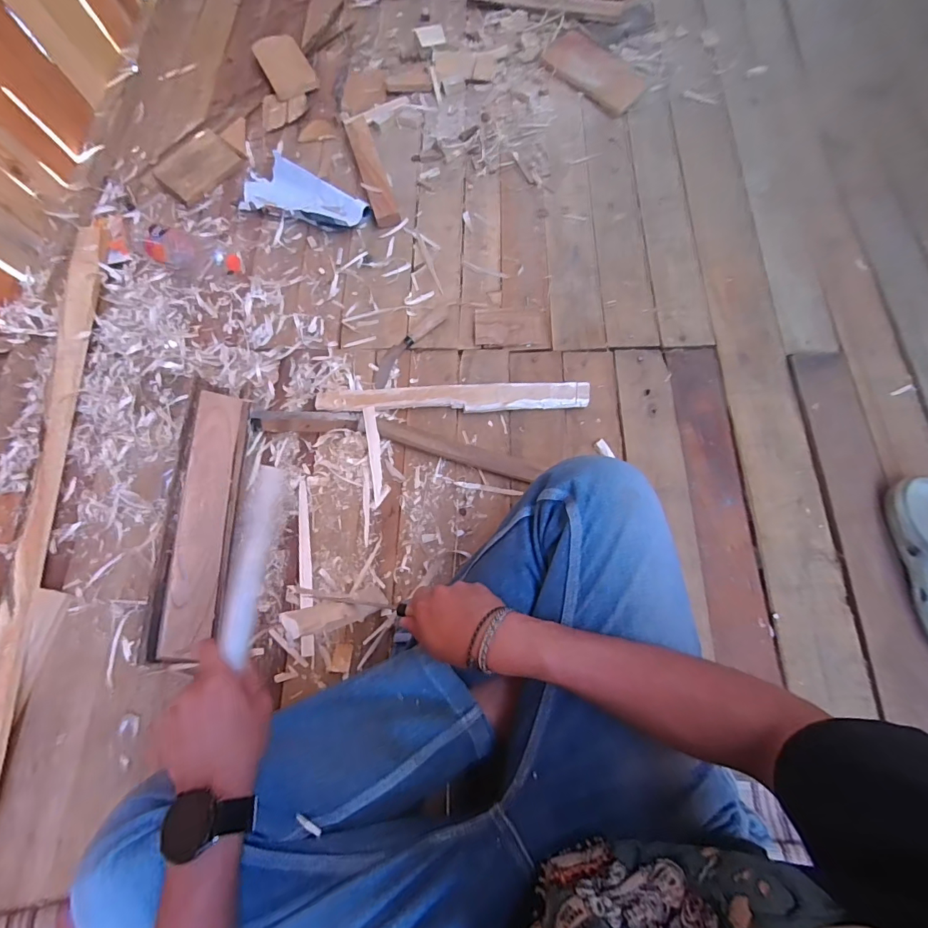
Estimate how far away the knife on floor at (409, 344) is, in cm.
79.2
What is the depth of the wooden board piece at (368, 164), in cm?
91.4
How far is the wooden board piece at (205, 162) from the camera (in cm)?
92.1
